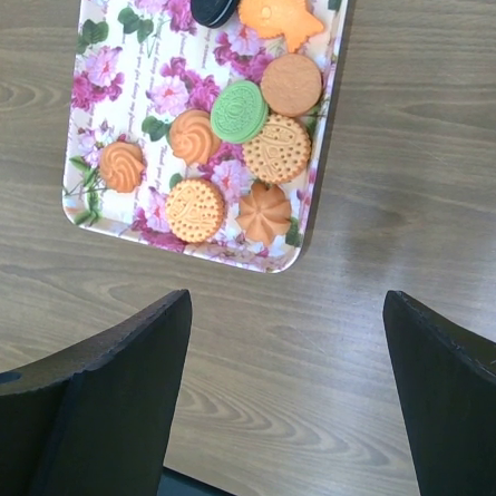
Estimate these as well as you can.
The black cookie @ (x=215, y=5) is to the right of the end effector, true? nope
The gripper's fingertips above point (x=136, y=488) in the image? Yep.
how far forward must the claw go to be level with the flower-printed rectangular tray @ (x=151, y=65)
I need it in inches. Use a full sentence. Ignoring sideways offset, the flower-printed rectangular tray @ (x=151, y=65) is ahead of the fingertips along the tool axis by 9.8 inches.
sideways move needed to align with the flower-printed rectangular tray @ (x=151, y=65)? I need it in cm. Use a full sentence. The TCP must translate sideways to align with the flower-printed rectangular tray @ (x=151, y=65), by 10.4 centimeters to the left.
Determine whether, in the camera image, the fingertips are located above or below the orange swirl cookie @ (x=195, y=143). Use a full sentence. In the camera image, the fingertips are below the orange swirl cookie @ (x=195, y=143).
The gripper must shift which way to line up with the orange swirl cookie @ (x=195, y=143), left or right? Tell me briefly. The orange swirl cookie @ (x=195, y=143) lies to the gripper's left.
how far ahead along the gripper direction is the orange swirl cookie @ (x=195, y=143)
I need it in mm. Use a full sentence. The remaining forward travel before the fingers are even with the orange swirl cookie @ (x=195, y=143) is 182 millimeters.
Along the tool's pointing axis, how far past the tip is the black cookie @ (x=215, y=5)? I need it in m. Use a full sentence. In the pointing direction, the distance still to close between the jaws and the black cookie @ (x=215, y=5) is 0.238 meters.
